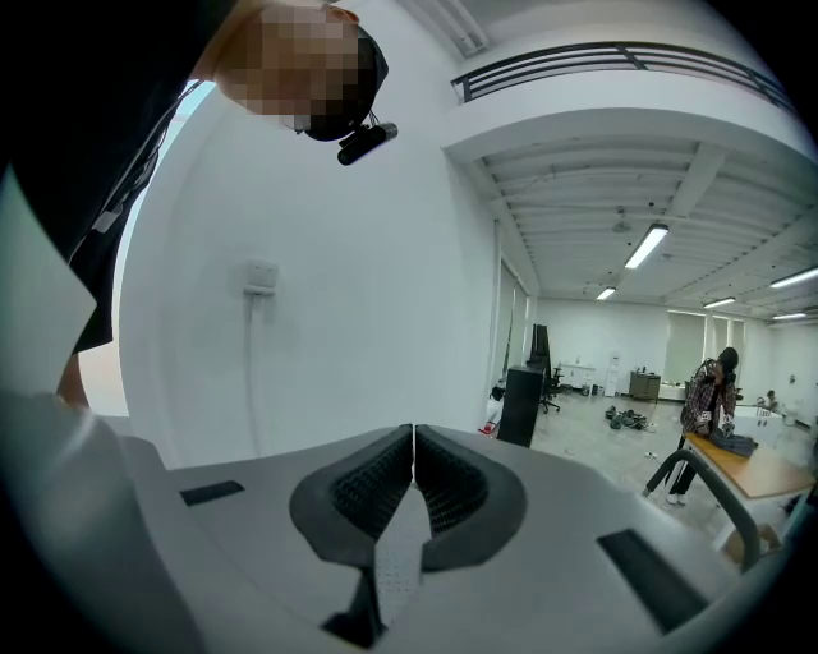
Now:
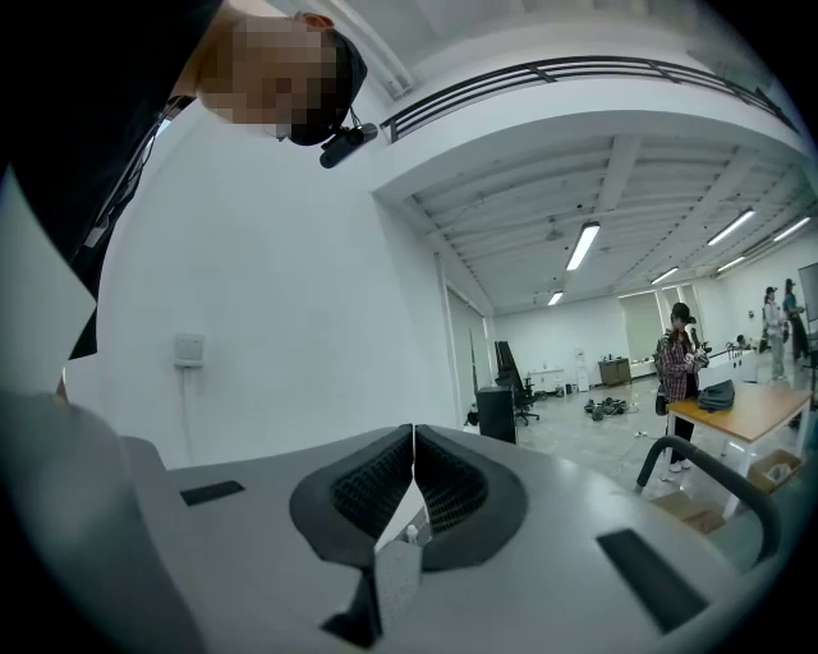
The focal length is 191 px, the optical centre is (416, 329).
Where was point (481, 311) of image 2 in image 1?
[527, 289]
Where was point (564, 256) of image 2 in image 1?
[625, 251]
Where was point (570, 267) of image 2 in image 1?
[629, 265]
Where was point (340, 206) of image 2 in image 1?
[413, 158]
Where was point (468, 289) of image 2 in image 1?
[519, 264]
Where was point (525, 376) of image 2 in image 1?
[556, 365]
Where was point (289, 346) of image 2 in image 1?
[357, 289]
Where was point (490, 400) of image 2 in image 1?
[518, 380]
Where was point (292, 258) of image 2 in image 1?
[366, 204]
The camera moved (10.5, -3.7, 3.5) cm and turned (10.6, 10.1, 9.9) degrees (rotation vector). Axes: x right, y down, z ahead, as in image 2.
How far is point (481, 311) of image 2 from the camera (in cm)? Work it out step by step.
Match in image 1: (527, 289)
Lens distortion: too large to triangulate
Depth by eye ≈ 470.5 cm
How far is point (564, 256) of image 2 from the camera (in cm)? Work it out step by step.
Match in image 1: (625, 251)
Lens distortion: too large to triangulate
Depth by eye ≈ 262.3 cm
